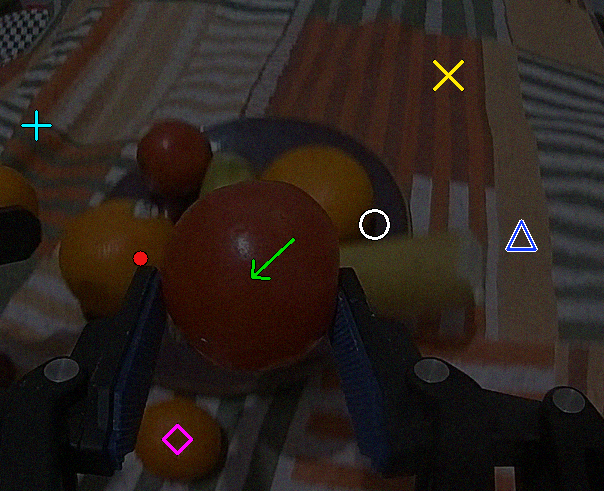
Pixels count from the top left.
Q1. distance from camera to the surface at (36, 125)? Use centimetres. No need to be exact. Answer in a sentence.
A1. The surface at (36, 125) appears at a camera distance of 34 cm.

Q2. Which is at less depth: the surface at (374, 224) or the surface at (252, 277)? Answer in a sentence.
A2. The surface at (374, 224) and the surface at (252, 277) differ in depth, and the closer of them is the surface at (252, 277).

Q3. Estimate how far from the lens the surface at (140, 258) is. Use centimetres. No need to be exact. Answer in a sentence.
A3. The distance between the camera and the surface at (140, 258) comes out to 22 cm.

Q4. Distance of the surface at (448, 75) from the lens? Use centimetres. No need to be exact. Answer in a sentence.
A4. The camera sees the surface at (448, 75) at a depth of 36 cm.

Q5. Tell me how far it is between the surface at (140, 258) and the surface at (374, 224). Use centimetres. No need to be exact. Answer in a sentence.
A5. From the surface at (140, 258) to the surface at (374, 224) it is 12 cm.

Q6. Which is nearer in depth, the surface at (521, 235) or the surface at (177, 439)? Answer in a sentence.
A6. The surface at (521, 235) and the surface at (177, 439) differ in depth, and the closer of them is the surface at (177, 439).

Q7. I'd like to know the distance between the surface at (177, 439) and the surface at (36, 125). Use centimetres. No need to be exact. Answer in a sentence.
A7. A string stretched from the surface at (177, 439) to the surface at (36, 125) would measure 29 cm.

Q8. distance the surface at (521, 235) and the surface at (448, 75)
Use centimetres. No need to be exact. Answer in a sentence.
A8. The straight-line distance between the surface at (521, 235) and the surface at (448, 75) is 17 cm.

